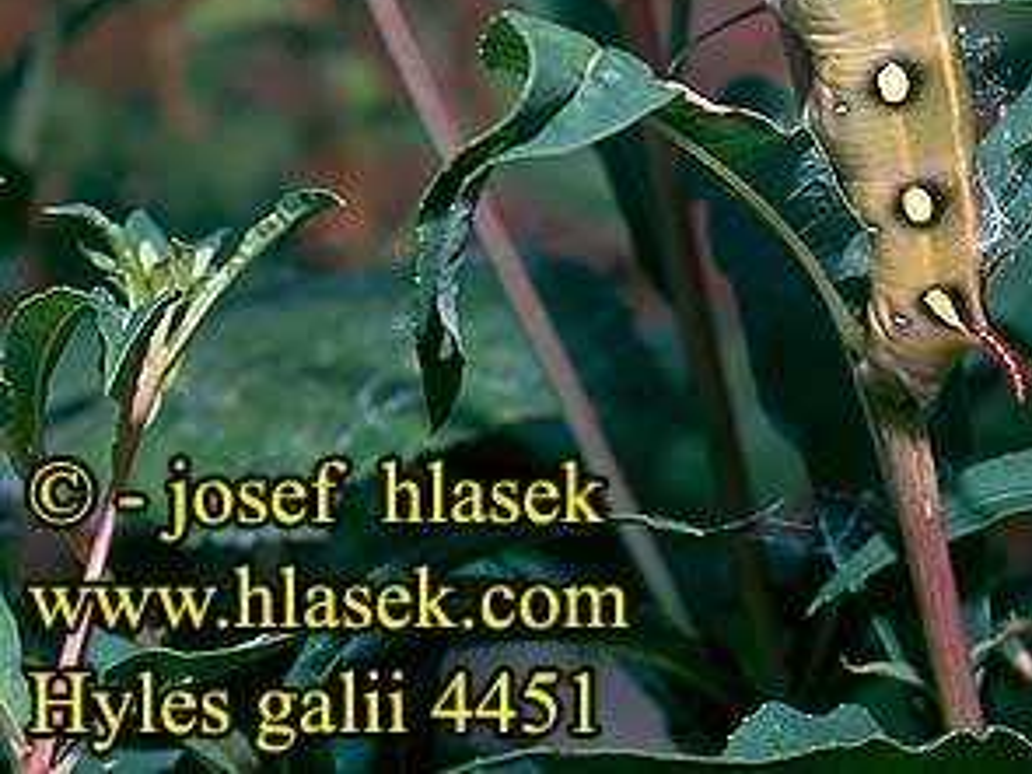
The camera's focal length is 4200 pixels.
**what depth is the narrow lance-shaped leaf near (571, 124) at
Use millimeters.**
I'd say 276 mm.

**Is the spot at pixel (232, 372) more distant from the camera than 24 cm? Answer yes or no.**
Yes.

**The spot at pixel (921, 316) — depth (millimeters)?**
Close to 305 mm.

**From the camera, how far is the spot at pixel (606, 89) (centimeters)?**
Estimated at 28 cm.

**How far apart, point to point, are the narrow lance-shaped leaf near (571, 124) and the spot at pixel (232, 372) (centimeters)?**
About 13 cm apart.

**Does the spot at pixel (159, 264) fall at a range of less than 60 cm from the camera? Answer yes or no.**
Yes.

